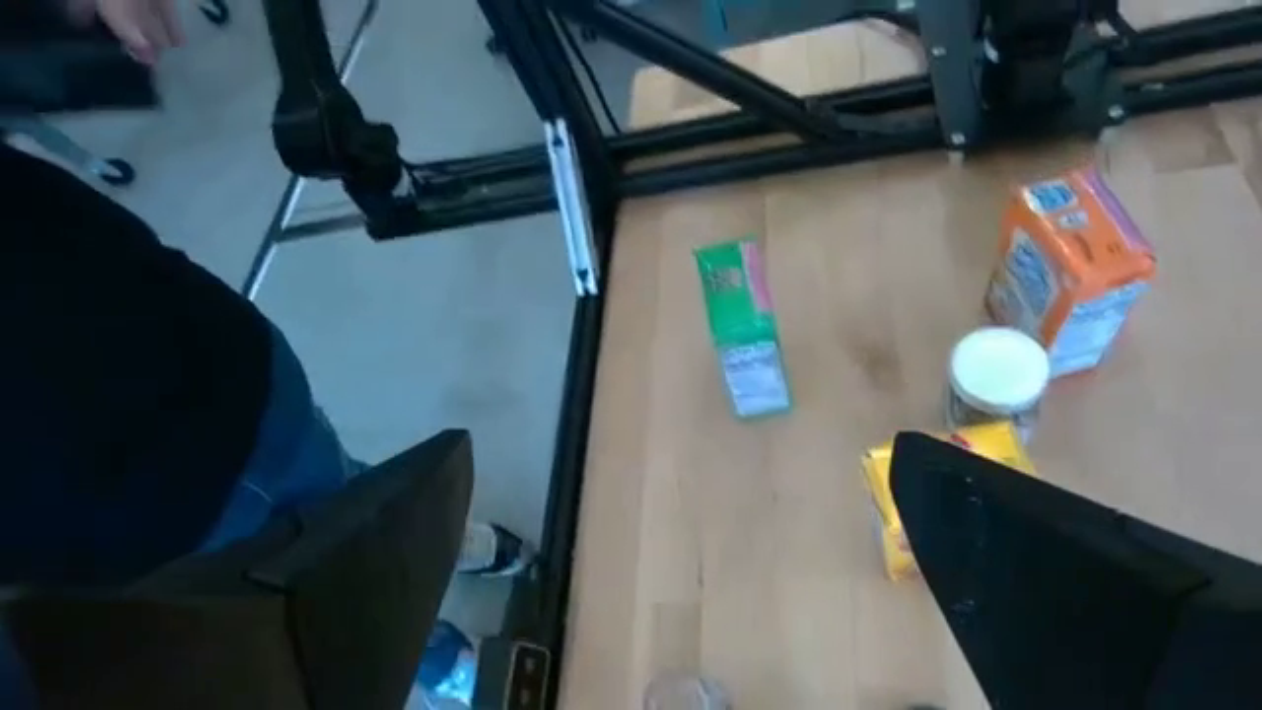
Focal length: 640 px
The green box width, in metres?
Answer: 0.039 m
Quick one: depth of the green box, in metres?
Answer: 0.374 m
